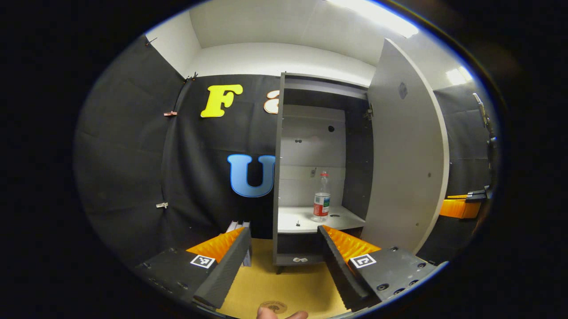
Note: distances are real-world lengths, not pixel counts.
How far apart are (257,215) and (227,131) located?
0.666 m

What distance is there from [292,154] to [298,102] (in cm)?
31.1

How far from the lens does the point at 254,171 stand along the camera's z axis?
0.878 m

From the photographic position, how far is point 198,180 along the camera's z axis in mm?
816

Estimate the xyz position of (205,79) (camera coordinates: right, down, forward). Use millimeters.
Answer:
(-626, -753, 844)

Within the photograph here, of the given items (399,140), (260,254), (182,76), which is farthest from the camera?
(182,76)

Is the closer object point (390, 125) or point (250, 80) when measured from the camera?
point (390, 125)

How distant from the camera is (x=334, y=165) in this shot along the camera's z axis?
73.1cm

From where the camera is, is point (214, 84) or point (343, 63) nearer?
point (214, 84)

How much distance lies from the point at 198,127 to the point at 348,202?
3.508ft

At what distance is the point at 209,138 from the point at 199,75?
70.1 cm

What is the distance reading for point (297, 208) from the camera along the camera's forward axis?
0.683 m

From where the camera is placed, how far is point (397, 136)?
32.7cm

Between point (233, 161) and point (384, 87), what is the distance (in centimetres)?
90.6

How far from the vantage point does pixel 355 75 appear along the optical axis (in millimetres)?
1040

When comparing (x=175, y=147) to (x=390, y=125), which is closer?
(x=390, y=125)

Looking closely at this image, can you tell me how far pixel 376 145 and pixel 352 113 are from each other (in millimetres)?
297

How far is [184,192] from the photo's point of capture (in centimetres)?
80.0

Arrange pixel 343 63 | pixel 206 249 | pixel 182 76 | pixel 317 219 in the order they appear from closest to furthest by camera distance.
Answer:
pixel 206 249, pixel 317 219, pixel 182 76, pixel 343 63

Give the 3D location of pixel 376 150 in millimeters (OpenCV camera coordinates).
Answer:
(346, -45, 442)

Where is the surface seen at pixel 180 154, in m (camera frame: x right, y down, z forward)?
(-0.706, -0.053, 0.795)

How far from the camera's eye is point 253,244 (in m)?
0.755

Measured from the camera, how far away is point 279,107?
17.33 inches
